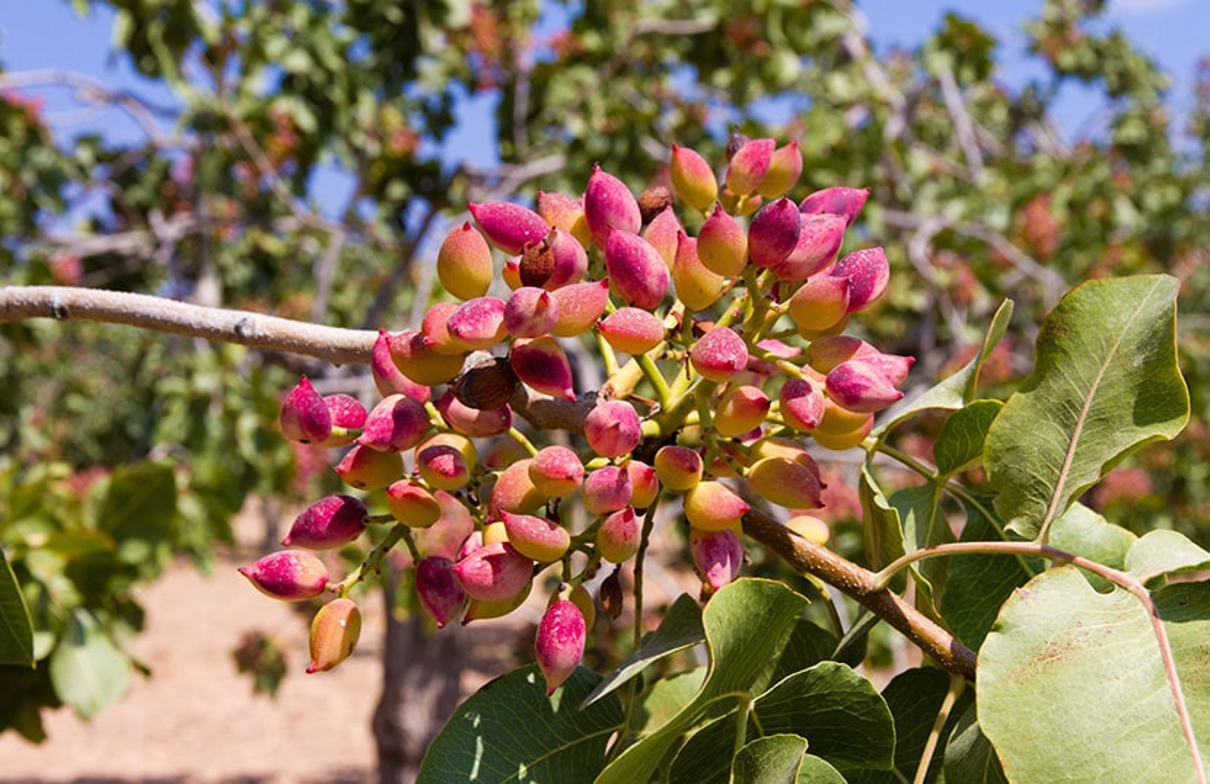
**Need depth of the thick woody branch at pixel (863, 592) from the camera. (Unit: centimeters)**
36.2

**camera to point (620, 261) distance pls
(Unit: centimeters)**
37.8

**how far is the pistachio cluster at pixel (661, 410) from the thick woody branch at pixel (863, 592) in real life
(Unit: centimeters)**
6.6

**Camera distance of the pistachio cluster at pixel (661, 410)? (Unit: centimeters)**
39.2

**depth from camera for the unripe pistachio at pixel (560, 643)
(Unit: centimeters)**
35.9

**I want to know how far the green leaf at pixel (1086, 398) is from the camera. (Unit: centimeters)**
36.9

**What's the straight distance from the green leaf at pixel (1086, 398) over to the unripe pistachio at pixel (560, 643)? (Unit: centimeters)**
13.1

**Range to point (1043, 503)? (Unit: centimeters)**
37.4

